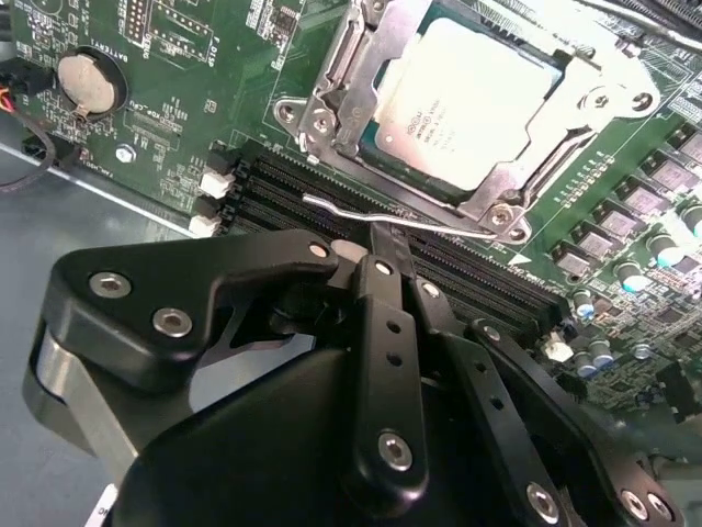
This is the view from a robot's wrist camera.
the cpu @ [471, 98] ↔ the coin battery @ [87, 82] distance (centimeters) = 12.9
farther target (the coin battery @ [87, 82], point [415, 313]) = coin battery @ [87, 82]
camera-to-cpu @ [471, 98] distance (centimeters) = 12.9
